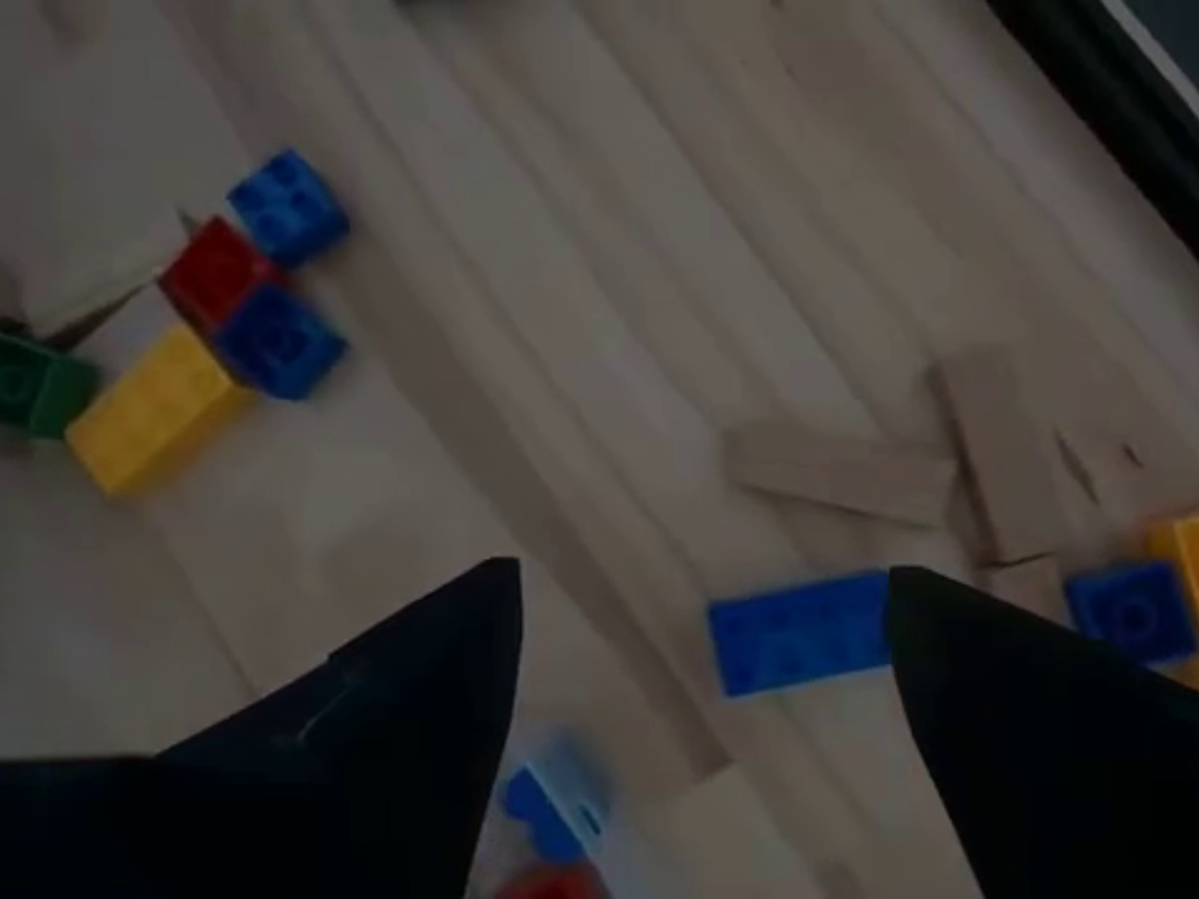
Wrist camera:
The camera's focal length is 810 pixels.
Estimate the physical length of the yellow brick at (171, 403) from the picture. Probably 6.4 centimeters.
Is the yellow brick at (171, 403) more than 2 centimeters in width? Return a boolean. true
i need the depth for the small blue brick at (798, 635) 27.9 centimeters.
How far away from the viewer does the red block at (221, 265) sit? The camera is 30.5 centimeters from the red block at (221, 265).
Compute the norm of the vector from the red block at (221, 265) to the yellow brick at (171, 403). approx 5.5 centimeters
